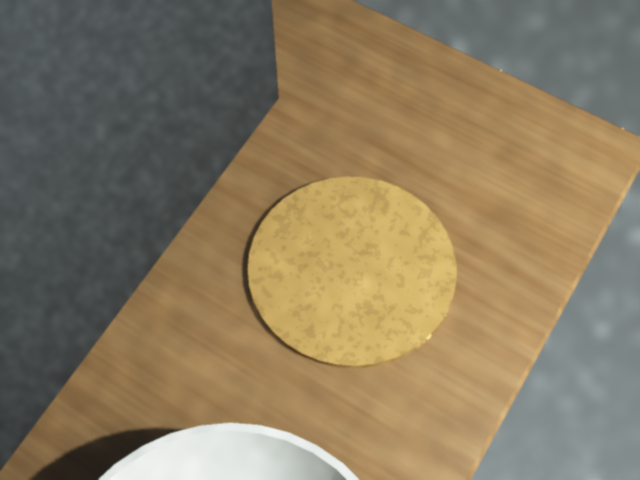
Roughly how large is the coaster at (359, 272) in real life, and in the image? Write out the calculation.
True size: about 9.7 cm
Opposite edges: (248, 272), (455, 272)
Apparent size = 455 - 248 = 207 px
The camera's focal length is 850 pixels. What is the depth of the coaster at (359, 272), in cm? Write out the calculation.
Depth = focal length * true size / apparent size = 850 * 9.7 / 207 = 39.8 cm
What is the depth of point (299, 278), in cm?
39.6
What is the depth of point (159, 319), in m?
0.391
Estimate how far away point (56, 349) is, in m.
0.354
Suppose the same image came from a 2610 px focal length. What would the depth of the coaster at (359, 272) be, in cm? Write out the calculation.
Depth = focal length * true size / apparent size = 2610 * 9.7 / 207 = 122.3 cm
